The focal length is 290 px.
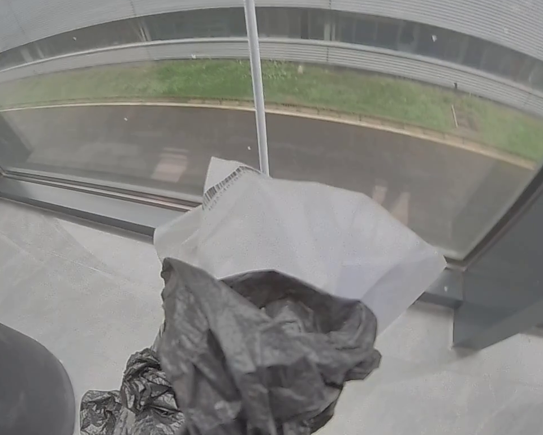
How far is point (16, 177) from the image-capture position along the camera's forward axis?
0.782 meters

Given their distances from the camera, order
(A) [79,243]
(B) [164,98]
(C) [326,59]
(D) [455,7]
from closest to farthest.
1. (D) [455,7]
2. (C) [326,59]
3. (B) [164,98]
4. (A) [79,243]

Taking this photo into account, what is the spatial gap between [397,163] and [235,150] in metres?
0.266

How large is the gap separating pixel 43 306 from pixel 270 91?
0.694 metres

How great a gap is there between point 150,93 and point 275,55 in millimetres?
223

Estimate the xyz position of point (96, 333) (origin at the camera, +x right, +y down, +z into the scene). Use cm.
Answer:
(-37.4, 24.8, 53.4)

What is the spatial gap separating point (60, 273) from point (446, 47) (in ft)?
2.853

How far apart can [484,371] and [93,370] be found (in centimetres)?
79.5

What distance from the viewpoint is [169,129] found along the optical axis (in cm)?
50.2

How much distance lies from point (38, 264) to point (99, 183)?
0.284 meters

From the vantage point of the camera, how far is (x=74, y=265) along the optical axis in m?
0.633

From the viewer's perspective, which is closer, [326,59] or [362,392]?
[326,59]

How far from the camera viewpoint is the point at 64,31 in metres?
0.361

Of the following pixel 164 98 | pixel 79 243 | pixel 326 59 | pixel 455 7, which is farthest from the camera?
pixel 79 243

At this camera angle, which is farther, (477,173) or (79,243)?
(79,243)

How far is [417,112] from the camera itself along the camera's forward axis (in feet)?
1.207

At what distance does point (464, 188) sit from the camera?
0.435m

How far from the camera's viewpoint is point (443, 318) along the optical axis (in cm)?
54.4

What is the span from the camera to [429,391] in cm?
46.5

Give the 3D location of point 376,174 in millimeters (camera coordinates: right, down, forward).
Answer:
(171, -70, 471)

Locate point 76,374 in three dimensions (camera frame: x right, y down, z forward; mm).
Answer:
(-400, 324, 477)

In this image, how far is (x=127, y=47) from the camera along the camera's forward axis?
379mm

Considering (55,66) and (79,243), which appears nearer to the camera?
(55,66)
